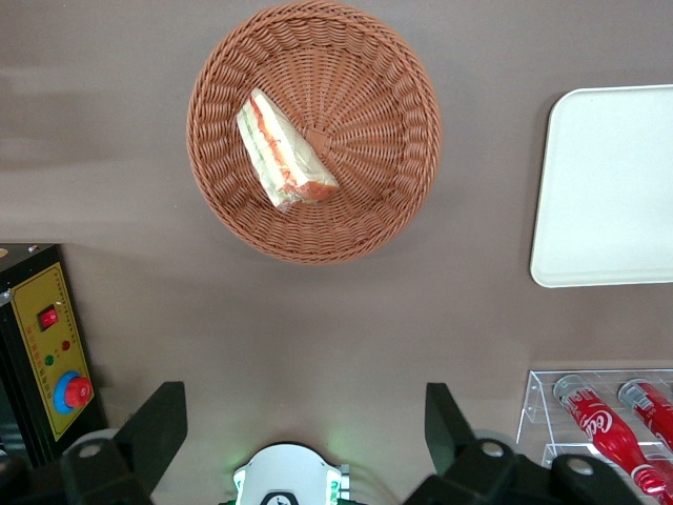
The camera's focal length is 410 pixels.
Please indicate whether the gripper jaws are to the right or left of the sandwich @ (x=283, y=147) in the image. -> right
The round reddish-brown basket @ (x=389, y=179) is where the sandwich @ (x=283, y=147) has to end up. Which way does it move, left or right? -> right
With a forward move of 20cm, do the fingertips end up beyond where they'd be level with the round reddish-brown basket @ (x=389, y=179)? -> No
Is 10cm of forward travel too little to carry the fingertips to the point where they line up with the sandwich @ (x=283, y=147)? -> Yes
